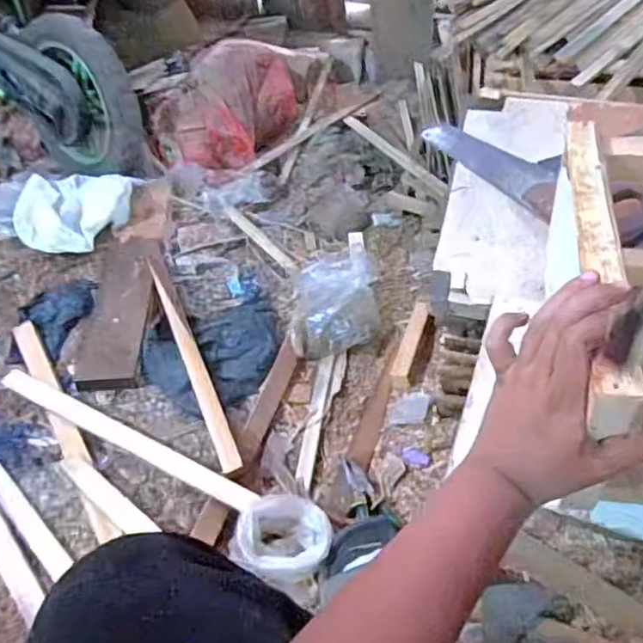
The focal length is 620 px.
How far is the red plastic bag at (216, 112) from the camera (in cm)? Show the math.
Edge pixels: (153, 111), (299, 111)
Real size ≈ 34.0 cm
Size in the image = 299 − 153 = 146 px
Depth = focal length × real size ÷ size in the image = 620 × 34.0 ÷ 146 = 144.4 cm
